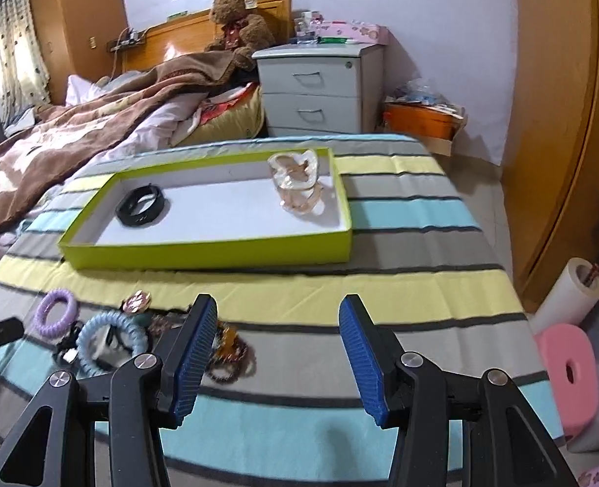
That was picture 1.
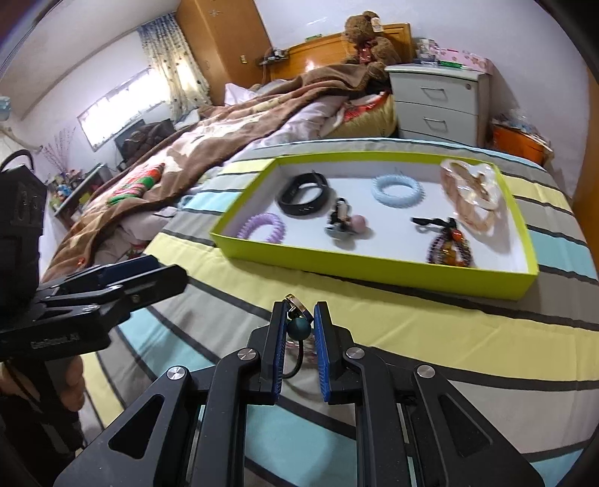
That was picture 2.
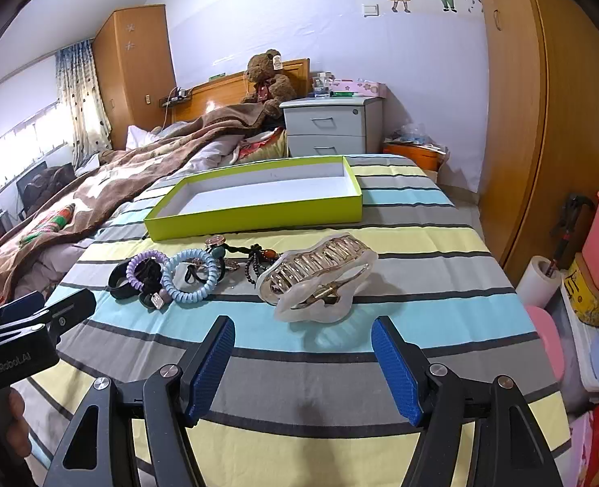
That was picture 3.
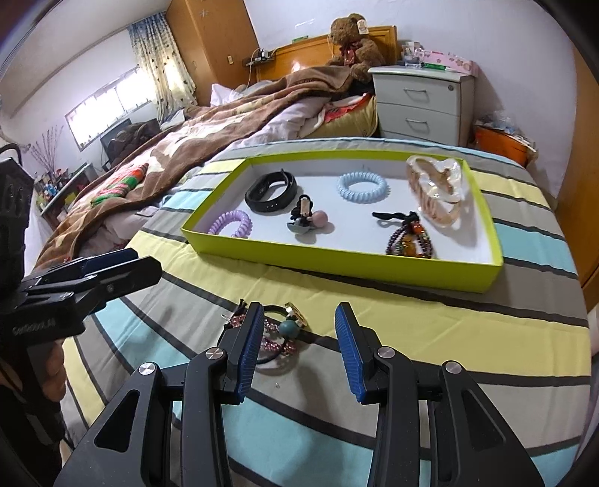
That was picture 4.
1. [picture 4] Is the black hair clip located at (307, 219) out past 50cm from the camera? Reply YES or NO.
NO
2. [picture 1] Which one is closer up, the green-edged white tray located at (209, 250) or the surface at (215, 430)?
Of the green-edged white tray located at (209, 250) and the surface at (215, 430), the shallower in depth is the surface at (215, 430).
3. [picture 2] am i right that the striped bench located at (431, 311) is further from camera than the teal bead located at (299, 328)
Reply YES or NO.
YES
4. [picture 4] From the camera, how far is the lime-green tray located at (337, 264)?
From where the picture was taken, the lime-green tray located at (337, 264) is about 16.0cm away.
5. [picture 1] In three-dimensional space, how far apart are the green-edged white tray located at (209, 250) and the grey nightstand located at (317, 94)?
Taking depth into account, the green-edged white tray located at (209, 250) and the grey nightstand located at (317, 94) are 91.3cm apart.
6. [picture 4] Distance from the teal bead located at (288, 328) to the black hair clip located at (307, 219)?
Between the black hair clip located at (307, 219) and the teal bead located at (288, 328), the distance is 10.0cm.
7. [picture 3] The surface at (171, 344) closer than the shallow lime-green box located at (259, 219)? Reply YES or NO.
YES
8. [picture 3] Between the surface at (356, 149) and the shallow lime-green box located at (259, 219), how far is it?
The shallow lime-green box located at (259, 219) and the surface at (356, 149) are 90.2cm apart.
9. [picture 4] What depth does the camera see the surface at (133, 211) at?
Along the camera's viewing axis, the surface at (133, 211) is 50.8cm out.
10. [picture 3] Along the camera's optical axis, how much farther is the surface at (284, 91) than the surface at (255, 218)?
From the viewpoint, the surface at (284, 91) is farther than the surface at (255, 218) by approximately 87.8cm.
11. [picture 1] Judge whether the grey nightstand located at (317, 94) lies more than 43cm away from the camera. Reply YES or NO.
YES
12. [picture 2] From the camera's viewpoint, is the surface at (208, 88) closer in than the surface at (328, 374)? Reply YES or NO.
NO
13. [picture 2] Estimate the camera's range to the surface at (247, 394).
Judging by eye, the surface at (247, 394) is 6.3cm from the camera.
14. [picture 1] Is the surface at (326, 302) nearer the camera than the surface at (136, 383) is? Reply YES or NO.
NO
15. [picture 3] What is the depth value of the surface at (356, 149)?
The estimated depth of the surface at (356, 149) from the camera is 103.4cm.
